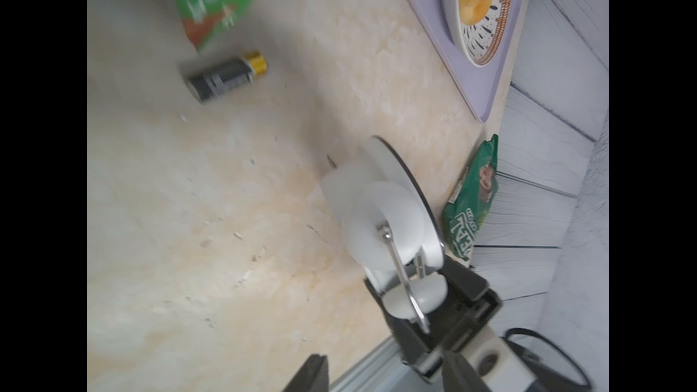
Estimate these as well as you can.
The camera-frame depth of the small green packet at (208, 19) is 115mm.
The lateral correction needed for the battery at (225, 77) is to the left.
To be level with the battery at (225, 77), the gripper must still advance 107mm.
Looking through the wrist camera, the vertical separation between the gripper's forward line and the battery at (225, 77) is 97mm up.
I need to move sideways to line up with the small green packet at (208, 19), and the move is 81mm left.
